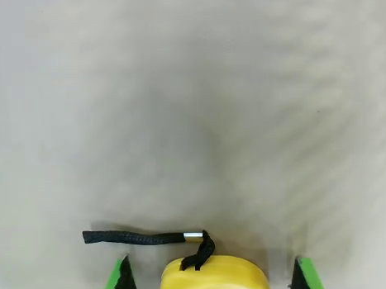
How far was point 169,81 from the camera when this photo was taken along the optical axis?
0.123m

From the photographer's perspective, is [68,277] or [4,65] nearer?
[4,65]

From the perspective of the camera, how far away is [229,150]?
128mm

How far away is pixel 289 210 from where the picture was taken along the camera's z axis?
13.3 centimetres

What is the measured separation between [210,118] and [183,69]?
23 millimetres

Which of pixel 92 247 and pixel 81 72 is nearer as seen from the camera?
pixel 81 72

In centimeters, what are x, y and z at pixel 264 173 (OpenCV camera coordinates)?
(3.1, 1.3, 12.9)

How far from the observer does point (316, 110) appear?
4.76 inches

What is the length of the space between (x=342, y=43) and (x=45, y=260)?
0.192m

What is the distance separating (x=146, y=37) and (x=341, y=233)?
0.131 meters

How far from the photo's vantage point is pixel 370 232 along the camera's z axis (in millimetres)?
132

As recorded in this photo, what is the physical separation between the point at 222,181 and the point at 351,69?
7.6cm

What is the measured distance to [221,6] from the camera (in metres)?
0.114

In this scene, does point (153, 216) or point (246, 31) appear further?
point (153, 216)

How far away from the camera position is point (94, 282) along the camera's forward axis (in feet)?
0.501

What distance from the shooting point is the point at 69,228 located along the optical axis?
145 millimetres

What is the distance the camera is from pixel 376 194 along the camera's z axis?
12.7 cm

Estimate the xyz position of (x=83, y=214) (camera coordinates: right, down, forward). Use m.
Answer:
(-0.056, 0.035, 0.142)

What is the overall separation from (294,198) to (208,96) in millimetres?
60

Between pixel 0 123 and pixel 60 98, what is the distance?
40 mm

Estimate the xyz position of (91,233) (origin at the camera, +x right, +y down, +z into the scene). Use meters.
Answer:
(-0.050, 0.042, 0.136)
